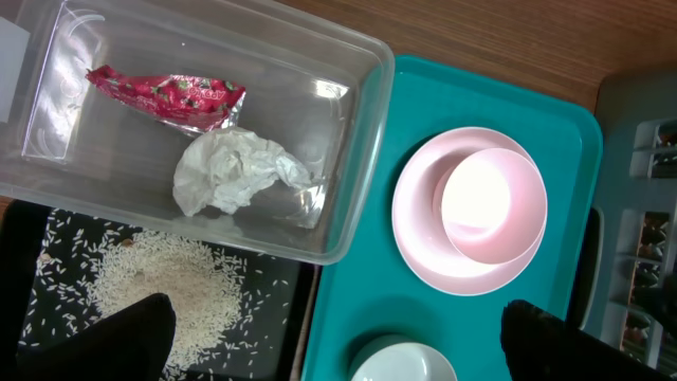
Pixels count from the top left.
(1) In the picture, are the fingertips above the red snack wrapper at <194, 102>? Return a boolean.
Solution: False
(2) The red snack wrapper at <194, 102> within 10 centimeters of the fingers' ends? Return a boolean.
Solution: False
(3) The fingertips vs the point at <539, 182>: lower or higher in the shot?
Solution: Lower
